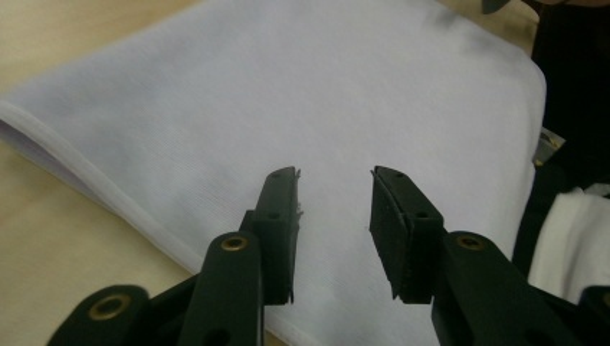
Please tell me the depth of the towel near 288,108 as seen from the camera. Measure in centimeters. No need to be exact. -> 20cm.
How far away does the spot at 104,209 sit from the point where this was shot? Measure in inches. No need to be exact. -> 5in.
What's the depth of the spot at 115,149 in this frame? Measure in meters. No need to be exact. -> 0.15m.
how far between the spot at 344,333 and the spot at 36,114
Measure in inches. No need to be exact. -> 7in.
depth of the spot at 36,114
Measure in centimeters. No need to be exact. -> 14cm.
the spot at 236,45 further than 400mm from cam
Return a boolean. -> False
